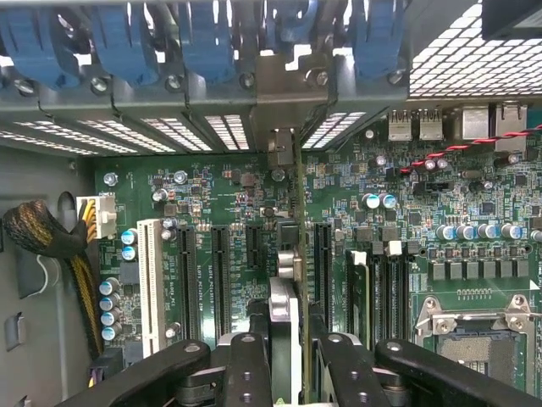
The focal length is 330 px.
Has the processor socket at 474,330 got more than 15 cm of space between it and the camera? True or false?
true
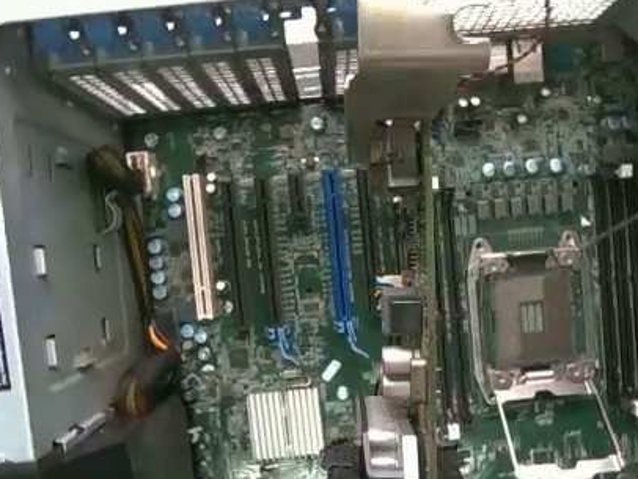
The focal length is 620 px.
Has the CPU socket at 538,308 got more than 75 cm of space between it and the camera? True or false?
false
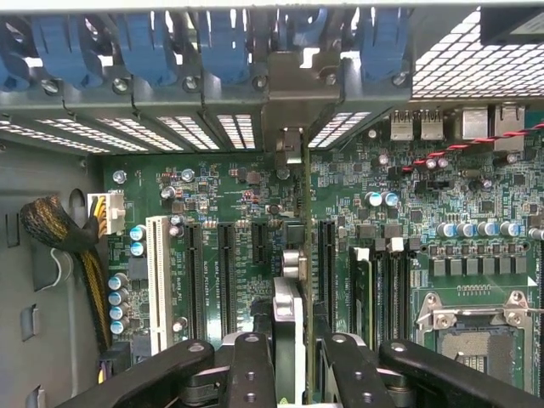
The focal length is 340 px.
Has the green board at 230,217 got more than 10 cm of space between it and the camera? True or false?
true
